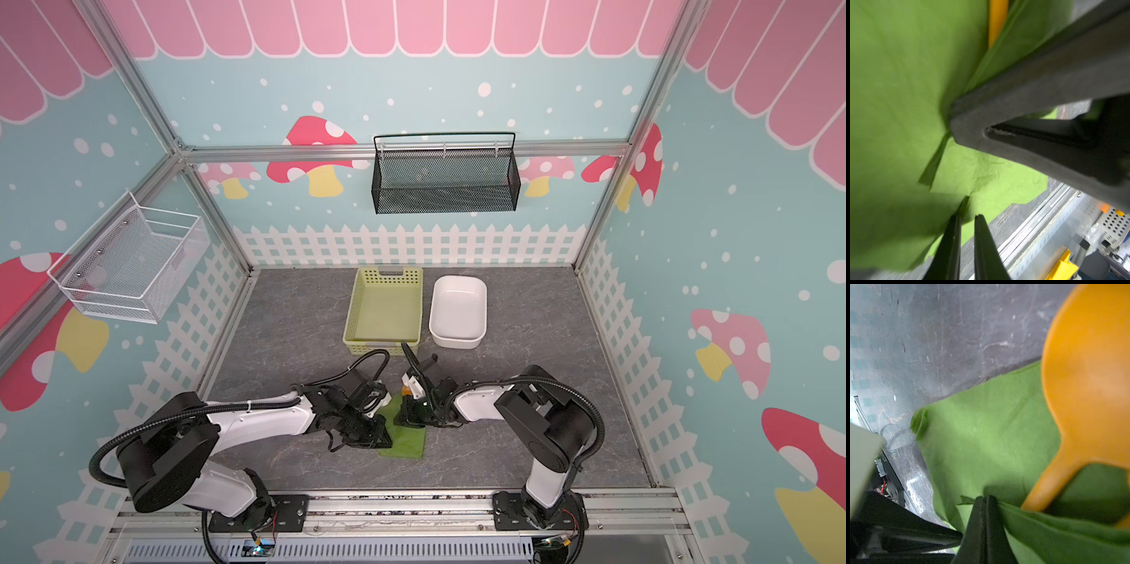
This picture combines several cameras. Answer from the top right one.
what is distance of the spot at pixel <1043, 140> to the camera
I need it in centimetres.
7.1
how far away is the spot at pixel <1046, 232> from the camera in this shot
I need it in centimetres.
26.5
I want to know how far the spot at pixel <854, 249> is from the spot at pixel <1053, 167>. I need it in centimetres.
8.5
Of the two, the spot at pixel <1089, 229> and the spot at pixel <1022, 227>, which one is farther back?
spot at pixel <1089, 229>
